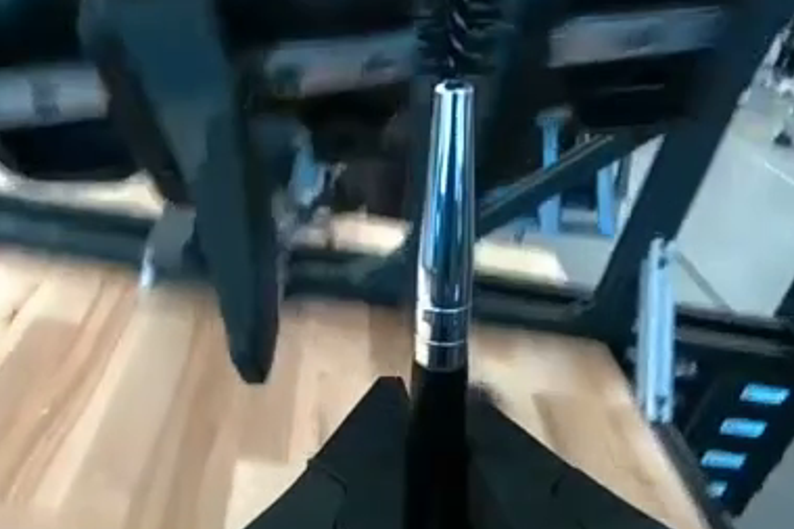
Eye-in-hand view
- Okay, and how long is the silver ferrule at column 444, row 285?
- About 0.035 m
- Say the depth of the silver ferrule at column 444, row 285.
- About 0.084 m
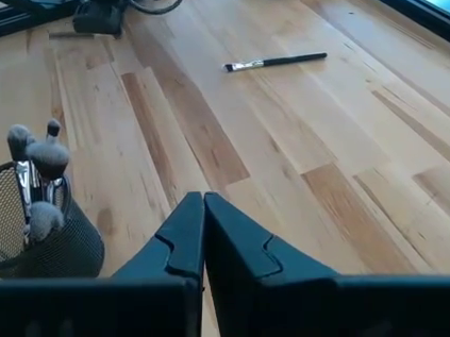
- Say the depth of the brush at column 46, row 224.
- About 0.208 m
